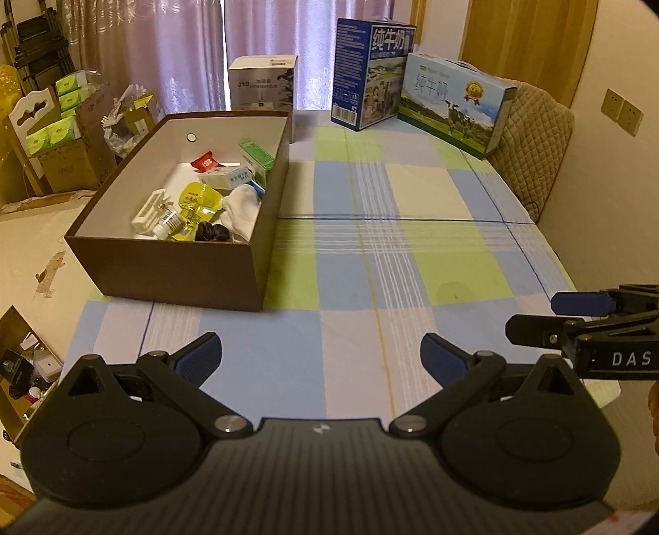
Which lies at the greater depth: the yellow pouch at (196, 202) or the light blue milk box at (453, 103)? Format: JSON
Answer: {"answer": "light blue milk box"}
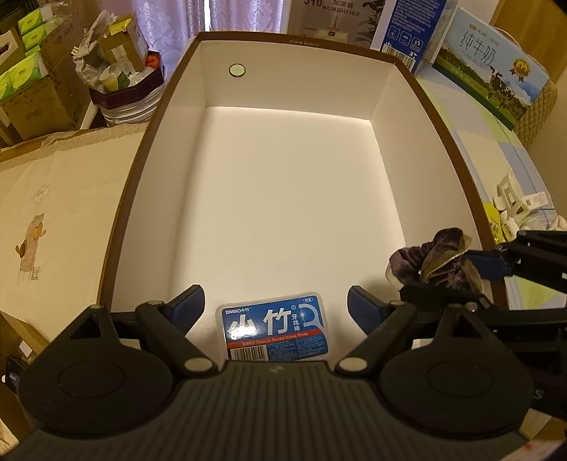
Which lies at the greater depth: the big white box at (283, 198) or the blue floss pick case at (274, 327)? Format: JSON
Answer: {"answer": "big white box"}
